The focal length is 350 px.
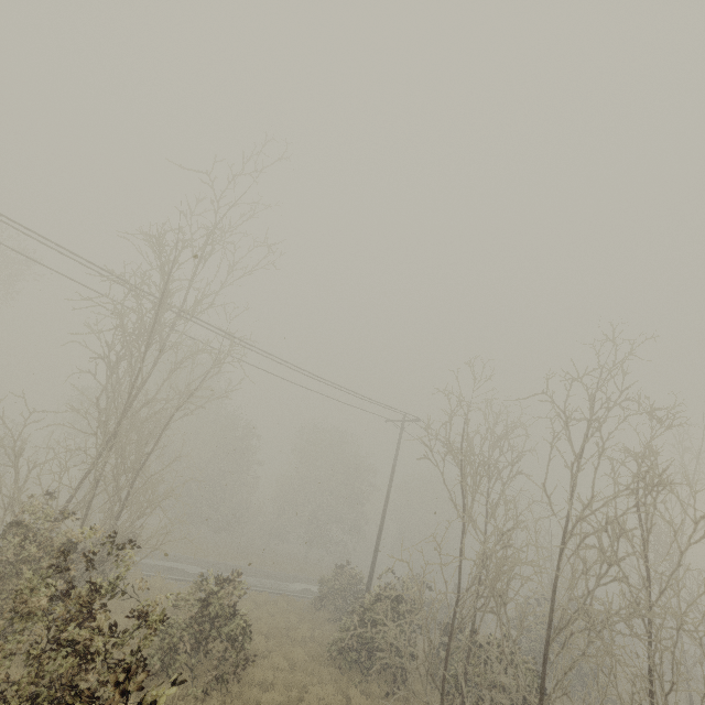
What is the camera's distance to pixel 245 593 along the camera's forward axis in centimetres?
1131

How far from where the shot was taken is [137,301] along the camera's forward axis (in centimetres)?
1256

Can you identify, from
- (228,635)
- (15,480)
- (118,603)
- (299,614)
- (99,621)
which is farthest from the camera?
(299,614)

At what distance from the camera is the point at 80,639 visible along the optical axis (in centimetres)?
517

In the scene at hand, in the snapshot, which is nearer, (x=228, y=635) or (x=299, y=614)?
(x=228, y=635)

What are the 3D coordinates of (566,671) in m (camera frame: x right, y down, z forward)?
(4.15, 6.18, 6.83)

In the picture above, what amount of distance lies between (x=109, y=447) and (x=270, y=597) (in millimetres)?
15081

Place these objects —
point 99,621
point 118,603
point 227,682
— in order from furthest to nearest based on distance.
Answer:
point 118,603
point 227,682
point 99,621

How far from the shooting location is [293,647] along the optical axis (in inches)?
577

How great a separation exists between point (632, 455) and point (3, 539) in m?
15.7

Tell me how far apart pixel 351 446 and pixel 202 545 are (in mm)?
19591

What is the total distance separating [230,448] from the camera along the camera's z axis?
3497cm

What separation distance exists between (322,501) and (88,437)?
84.1 ft

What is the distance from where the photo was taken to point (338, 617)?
2141 centimetres

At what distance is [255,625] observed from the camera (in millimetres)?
15078

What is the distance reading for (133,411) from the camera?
13273mm

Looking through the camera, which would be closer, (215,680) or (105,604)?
(105,604)

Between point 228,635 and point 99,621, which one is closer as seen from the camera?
point 99,621
